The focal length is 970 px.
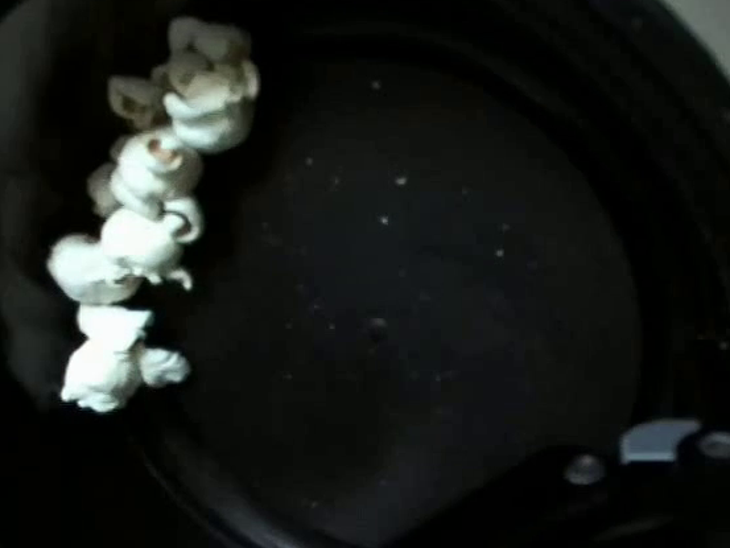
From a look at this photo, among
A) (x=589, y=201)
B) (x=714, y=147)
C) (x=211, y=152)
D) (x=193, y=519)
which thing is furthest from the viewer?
(x=193, y=519)

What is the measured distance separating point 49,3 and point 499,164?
7.7 centimetres

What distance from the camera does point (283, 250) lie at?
19.9 centimetres

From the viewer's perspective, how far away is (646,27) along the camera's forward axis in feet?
0.389

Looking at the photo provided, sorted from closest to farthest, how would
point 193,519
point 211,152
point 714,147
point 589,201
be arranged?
point 714,147 < point 589,201 < point 211,152 < point 193,519

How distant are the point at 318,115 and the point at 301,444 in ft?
0.231

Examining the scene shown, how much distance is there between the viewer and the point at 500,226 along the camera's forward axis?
0.584 ft

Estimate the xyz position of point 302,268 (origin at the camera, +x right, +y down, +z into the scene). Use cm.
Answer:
(-1.2, -0.1, 19.8)

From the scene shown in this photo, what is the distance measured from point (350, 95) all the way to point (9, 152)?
6.2 cm

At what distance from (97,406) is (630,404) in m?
0.108

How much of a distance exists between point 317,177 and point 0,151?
0.183 feet

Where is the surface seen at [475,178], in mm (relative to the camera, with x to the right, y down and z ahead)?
(20, -17, 177)

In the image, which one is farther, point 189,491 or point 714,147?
point 189,491

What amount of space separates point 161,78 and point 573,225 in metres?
0.079

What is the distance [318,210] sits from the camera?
193 millimetres

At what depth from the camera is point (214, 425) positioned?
0.718ft

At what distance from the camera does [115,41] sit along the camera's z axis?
0.181 meters

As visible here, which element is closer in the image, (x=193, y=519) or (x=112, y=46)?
(x=112, y=46)

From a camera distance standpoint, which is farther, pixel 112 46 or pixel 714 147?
pixel 112 46

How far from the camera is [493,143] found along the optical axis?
0.569ft

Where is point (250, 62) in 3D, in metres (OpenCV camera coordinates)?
(-0.020, -0.038, 0.185)

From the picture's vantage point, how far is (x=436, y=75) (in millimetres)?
174

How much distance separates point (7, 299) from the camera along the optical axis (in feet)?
0.675
